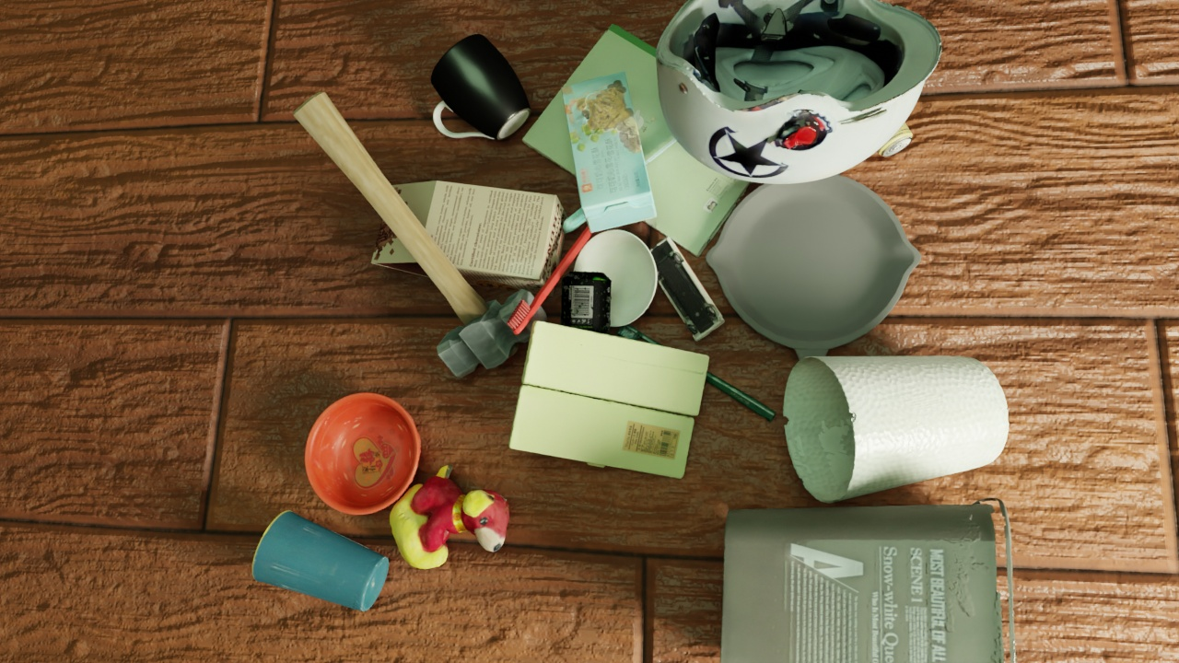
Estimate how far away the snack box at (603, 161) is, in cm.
91.7
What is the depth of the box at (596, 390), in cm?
85.8
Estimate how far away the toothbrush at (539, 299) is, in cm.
89.4
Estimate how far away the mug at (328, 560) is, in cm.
89.0
